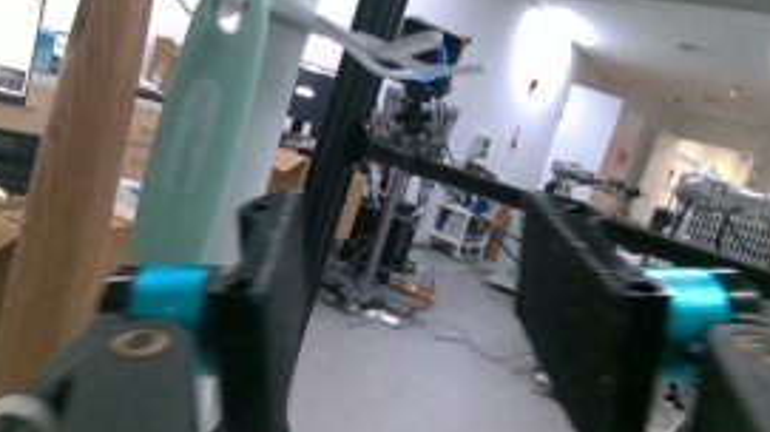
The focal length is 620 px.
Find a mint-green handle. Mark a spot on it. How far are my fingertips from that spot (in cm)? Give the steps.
Where the fingertips would meet: at (408, 256), depth ≈ 11.4 cm
Mint-green handle: at (211, 95), depth ≈ 12.6 cm
Forward = object depth - fingertip depth = 12.6 - 11.4 = 1.2 cm
Right of the fingertips ≈ -3.9 cm
Down from the fingertips ≈ -3.2 cm
Straight-line distance = √(forward² + right² + down²) = √(1.2² + (-3.9)² + (-3.2)²) = 5.2 cm
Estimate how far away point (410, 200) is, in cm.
401.1
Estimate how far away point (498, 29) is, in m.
5.55
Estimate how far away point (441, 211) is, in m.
5.51
